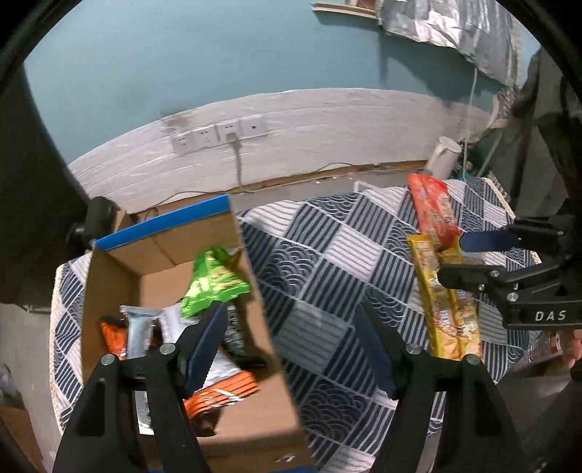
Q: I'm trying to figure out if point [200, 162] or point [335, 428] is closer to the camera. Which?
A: Point [335, 428] is the nearer one.
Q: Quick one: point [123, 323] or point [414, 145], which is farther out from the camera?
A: My answer is point [414, 145].
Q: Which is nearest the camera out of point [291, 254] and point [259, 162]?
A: Closer: point [291, 254]
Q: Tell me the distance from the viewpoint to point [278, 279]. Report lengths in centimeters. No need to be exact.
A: Around 31 cm.
